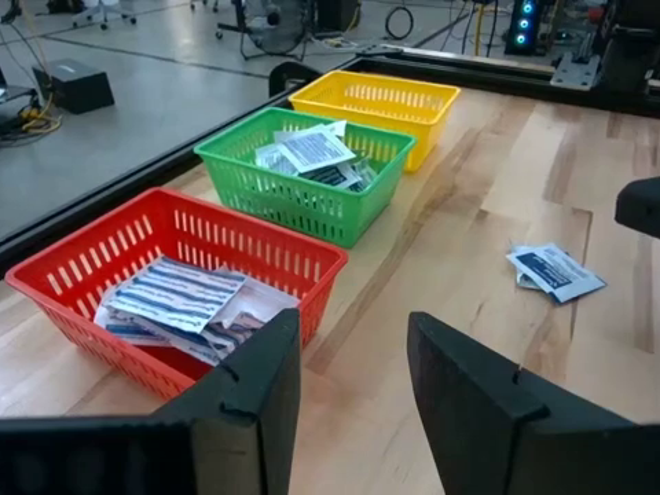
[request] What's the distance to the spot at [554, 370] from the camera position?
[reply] 256 millimetres.
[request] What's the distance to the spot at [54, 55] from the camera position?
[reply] 3798 millimetres.
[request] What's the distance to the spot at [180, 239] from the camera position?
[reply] 310 millimetres.
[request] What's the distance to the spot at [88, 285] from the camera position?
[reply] 267 millimetres.
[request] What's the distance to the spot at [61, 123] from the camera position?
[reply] 2705 millimetres.
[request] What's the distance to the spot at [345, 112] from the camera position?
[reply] 424 millimetres.
